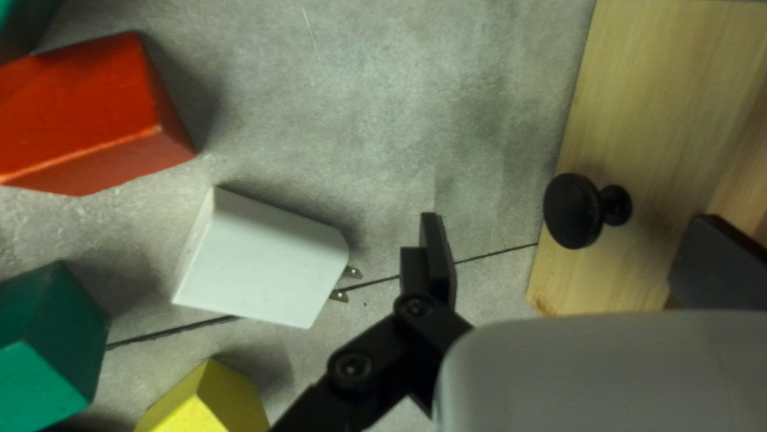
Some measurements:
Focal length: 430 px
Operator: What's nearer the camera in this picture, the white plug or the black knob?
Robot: the white plug
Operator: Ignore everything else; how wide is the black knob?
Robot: 33 mm
